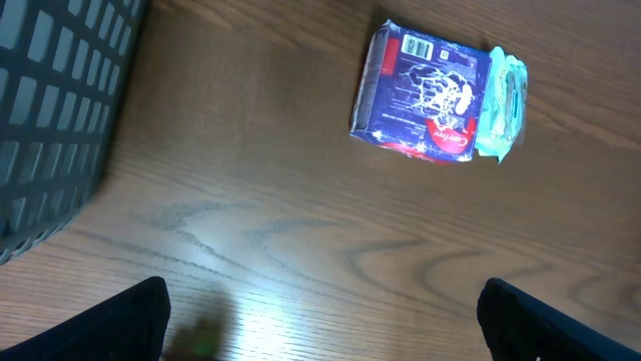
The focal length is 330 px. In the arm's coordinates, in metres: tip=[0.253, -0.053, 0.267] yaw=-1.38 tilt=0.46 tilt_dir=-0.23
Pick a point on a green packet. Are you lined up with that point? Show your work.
Green packet: at (502, 119)
Spot straight below the gripper: (271, 201)
Gap right in the picture: about 0.254 m
Gap up in the picture: about 0.096 m
Picture right, in the arm's axes = (cos(yaw), sin(yaw)) = (cos(-1.38), sin(-1.38)) = (0.190, -0.982)
Picture up, in the arm's axes = (-sin(yaw), cos(yaw)) = (0.982, 0.190)
Move = gap right * picture right + gap up * picture up = 0.254 * (0.190, -0.982) + 0.096 * (0.982, 0.190) = (0.143, -0.231) m
Goal = tip + move = (0.253, -0.053) + (0.143, -0.231) = (0.396, -0.284) m
Length of the move = sqrt(0.143^2 + (-0.231)^2) = 0.272 m
Lined up (within 0.02 m)? 0.272 >= 0.02, so no
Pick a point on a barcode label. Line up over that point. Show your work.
Barcode label: at (417, 46)
Spot straight below the gripper: (271, 201)
Gap right in the picture: about 0.140 m
Gap up in the picture: about 0.162 m
Picture right, in the arm's axes = (cos(yaw), sin(yaw)) = (cos(-1.38), sin(-1.38)) = (0.190, -0.982)
Picture up, in the arm's axes = (-sin(yaw), cos(yaw)) = (0.982, 0.190)
Move = gap right * picture right + gap up * picture up = 0.140 * (0.190, -0.982) + 0.162 * (0.982, 0.190) = (0.186, -0.107) m
Goal = tip + move = (0.253, -0.053) + (0.186, -0.107) = (0.439, -0.160) m
Length of the move = sqrt(0.186^2 + (-0.107)^2) = 0.215 m
Lined up before moving (within 0.02 m)? 0.215 >= 0.02, so no
